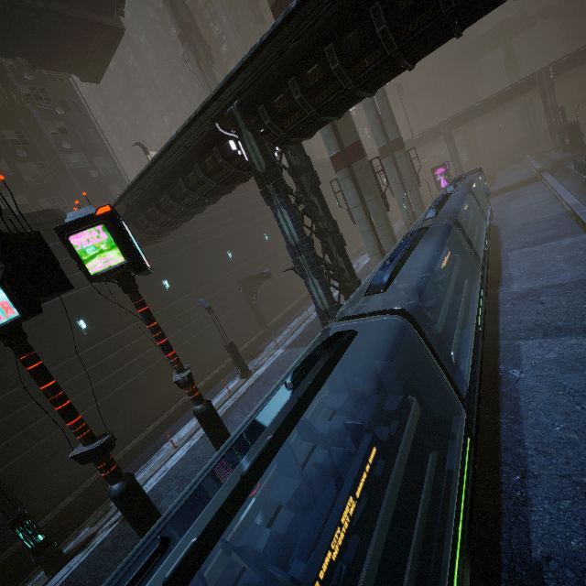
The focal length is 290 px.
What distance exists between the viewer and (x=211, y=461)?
1229cm

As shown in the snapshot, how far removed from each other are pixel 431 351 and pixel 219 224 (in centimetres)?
2214

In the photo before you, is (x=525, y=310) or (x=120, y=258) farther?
(x=525, y=310)

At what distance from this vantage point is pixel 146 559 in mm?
2684

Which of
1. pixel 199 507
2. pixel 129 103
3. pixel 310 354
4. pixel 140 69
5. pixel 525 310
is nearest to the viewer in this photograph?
pixel 199 507

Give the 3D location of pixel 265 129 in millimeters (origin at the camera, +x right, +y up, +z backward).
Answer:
(-938, 5674, -10172)

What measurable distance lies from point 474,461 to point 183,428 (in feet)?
46.0

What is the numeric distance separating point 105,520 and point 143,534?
762cm

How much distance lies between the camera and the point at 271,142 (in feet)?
34.8

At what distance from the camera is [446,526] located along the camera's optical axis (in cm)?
466

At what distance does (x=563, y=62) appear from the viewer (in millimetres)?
41250

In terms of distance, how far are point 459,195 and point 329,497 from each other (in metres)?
19.7

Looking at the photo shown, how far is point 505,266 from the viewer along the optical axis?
766 inches

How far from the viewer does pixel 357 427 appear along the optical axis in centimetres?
465

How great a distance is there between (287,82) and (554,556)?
13627 mm

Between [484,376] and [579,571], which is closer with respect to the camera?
[579,571]

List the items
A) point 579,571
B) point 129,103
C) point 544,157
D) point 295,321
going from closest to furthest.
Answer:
point 579,571
point 295,321
point 544,157
point 129,103

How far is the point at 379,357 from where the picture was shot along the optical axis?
6.93 m

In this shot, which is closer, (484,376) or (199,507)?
(199,507)

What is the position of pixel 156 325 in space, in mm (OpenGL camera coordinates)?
(-3577, -849, -7656)

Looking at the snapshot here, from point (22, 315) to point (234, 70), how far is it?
27.3ft

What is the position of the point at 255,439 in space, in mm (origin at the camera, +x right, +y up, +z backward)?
(-474, -1877, -3742)

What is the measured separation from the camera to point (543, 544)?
6398 mm
